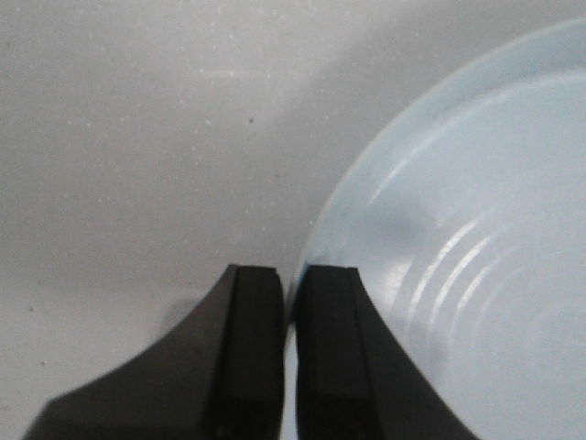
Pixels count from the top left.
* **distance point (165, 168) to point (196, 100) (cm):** 2.2
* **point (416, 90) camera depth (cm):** 12.9
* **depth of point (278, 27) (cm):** 12.4
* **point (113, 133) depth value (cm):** 12.9
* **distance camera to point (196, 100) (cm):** 12.8
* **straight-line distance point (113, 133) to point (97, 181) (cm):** 1.5
